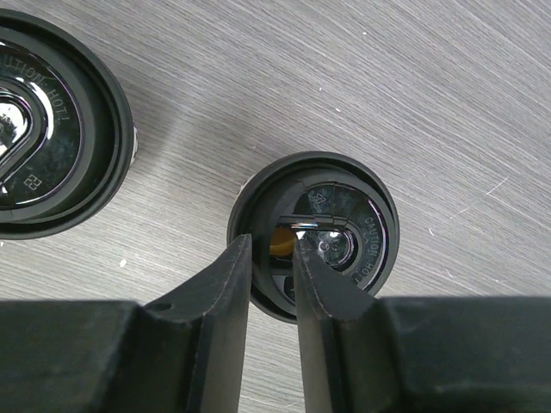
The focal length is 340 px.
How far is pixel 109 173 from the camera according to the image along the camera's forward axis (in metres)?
0.142

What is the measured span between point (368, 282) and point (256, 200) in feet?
0.225

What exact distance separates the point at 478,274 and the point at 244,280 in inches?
11.75

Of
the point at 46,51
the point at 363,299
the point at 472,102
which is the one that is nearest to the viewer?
the point at 363,299

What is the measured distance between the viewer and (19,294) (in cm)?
24.1

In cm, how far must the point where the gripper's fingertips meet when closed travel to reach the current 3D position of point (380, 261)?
5.6

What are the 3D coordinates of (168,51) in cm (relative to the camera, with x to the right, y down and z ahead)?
(-7.7, -11.1, 23.9)

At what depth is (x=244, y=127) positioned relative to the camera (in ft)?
0.850

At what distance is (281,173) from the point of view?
0.156 meters

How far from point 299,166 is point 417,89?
0.189m

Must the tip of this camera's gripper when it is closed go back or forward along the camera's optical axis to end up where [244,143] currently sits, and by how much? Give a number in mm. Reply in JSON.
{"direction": "forward", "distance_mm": 112}

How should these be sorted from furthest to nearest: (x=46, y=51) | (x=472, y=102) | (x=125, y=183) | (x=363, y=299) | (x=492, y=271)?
1. (x=492, y=271)
2. (x=472, y=102)
3. (x=125, y=183)
4. (x=46, y=51)
5. (x=363, y=299)

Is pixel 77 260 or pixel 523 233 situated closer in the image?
pixel 77 260

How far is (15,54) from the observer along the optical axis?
0.118 metres

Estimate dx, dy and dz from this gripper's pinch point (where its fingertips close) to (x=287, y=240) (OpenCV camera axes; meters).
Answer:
(0.008, -0.002, 0.005)

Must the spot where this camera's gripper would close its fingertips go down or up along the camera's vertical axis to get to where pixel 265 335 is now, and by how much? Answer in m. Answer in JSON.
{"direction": "down", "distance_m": 0.094}

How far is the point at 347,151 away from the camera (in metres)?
0.281

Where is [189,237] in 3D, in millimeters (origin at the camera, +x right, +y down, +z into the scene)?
(-68, 25, 262)

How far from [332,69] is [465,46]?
0.411 feet

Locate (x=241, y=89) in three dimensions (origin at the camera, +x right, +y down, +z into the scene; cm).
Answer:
(-2.7, -8.8, 25.4)

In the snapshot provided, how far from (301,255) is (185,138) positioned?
0.546 ft

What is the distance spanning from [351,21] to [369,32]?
0.057ft

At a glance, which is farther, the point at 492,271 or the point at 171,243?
the point at 492,271

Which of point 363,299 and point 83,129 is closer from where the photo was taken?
point 363,299

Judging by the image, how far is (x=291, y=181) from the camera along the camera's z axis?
0.150m

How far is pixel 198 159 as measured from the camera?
0.255m

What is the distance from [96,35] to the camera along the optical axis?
0.747 feet
